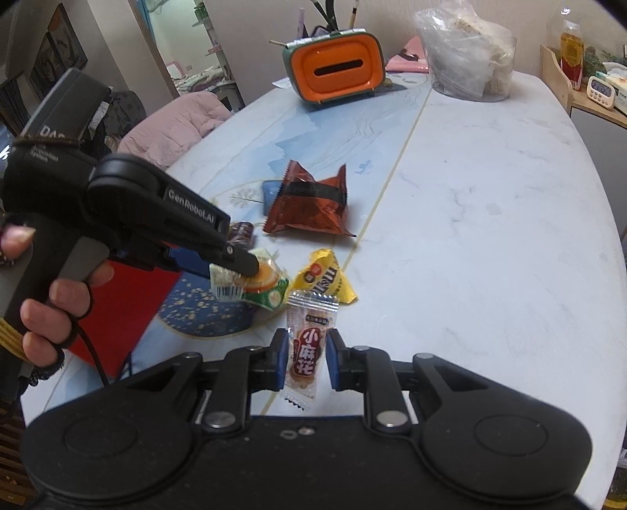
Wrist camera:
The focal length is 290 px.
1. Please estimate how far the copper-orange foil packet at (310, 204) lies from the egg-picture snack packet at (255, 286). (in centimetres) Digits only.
10.5
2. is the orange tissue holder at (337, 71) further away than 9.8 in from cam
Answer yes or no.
Yes.
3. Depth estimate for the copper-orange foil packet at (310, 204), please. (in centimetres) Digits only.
27.7
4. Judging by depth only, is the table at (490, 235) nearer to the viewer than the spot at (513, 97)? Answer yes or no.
Yes.
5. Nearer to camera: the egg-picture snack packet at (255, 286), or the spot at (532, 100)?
egg-picture snack packet at (255, 286)
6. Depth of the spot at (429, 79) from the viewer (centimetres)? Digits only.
54.8
